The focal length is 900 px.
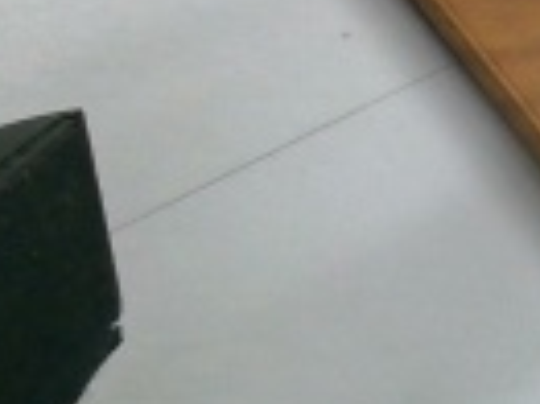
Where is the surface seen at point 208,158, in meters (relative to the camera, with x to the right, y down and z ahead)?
(-0.012, -0.009, 0.194)

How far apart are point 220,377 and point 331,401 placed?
0.069 ft

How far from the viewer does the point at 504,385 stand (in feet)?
0.565

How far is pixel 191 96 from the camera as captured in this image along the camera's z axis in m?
0.201

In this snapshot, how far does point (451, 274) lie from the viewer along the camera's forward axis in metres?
0.183

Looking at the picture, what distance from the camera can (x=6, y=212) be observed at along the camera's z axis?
80 millimetres

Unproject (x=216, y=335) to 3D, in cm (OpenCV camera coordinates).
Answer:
(-0.9, 2.5, 17.6)

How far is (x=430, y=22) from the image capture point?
0.212 m

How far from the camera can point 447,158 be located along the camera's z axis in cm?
19.6

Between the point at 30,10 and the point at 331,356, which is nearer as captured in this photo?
the point at 331,356

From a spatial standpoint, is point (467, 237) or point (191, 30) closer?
point (467, 237)

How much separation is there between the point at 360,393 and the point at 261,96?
6.9 centimetres

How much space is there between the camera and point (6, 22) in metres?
0.207

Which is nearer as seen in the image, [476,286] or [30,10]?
[476,286]

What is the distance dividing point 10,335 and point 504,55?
151mm

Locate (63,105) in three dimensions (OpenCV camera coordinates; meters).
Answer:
(-0.040, -0.020, 0.198)

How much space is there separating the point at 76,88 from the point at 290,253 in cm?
5.7

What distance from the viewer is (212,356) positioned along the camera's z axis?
0.174m

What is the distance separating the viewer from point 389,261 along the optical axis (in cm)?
18.4

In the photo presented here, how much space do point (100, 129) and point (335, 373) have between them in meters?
0.070

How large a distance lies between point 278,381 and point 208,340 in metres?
0.015
